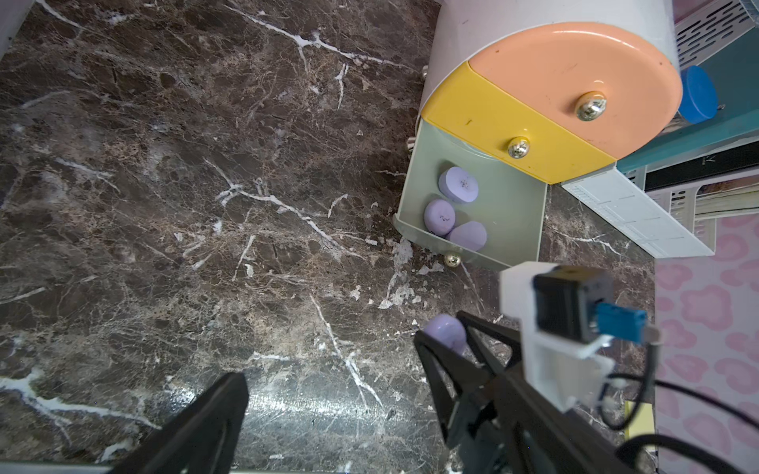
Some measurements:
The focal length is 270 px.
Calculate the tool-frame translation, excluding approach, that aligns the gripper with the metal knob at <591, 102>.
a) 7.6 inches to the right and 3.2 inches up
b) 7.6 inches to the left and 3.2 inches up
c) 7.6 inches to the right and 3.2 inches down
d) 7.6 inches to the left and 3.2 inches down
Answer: a
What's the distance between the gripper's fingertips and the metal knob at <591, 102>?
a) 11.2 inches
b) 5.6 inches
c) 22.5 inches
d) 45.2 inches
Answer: a
